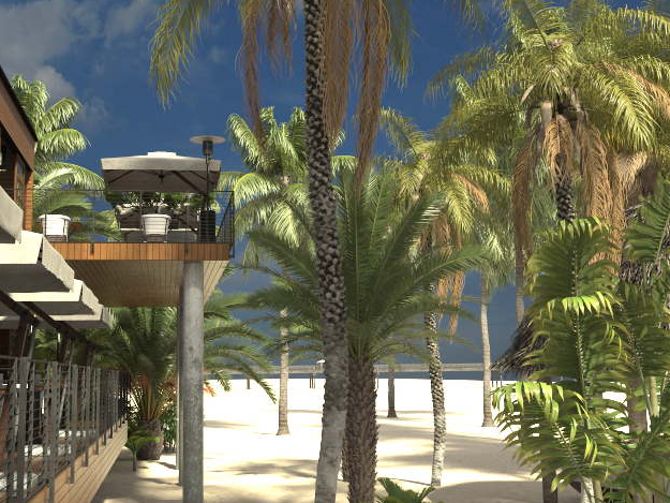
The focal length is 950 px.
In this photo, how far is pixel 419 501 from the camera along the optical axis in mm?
11515

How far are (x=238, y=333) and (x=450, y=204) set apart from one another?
36.0 ft

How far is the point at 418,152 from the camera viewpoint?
2535 centimetres

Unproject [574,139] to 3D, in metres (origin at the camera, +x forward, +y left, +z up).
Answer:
(16.38, -4.07, 1.91)

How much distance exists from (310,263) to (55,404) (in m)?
9.29

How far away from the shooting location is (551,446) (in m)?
8.45

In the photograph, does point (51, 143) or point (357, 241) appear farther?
point (51, 143)

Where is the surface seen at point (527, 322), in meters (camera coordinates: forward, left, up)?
(19.07, -3.81, -1.40)

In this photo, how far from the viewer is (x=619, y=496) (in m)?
8.73

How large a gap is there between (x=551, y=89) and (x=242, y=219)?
31.6 m

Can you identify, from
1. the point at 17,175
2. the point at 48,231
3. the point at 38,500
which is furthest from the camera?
the point at 17,175

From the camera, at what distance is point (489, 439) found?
1647 inches

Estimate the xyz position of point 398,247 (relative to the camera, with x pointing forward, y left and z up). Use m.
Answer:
(15.59, -1.03, 0.07)

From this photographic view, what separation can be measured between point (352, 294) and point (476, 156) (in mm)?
4901

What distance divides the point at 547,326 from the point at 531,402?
819 millimetres

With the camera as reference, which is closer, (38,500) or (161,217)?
(38,500)

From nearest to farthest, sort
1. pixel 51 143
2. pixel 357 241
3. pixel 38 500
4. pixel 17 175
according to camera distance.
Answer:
pixel 38 500
pixel 357 241
pixel 17 175
pixel 51 143

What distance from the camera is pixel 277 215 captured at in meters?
50.1

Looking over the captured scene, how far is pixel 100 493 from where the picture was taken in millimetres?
21375

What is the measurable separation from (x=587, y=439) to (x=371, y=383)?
8301 mm

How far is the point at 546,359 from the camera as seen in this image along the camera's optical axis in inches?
327

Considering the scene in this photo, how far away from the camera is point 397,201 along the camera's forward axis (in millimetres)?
25800
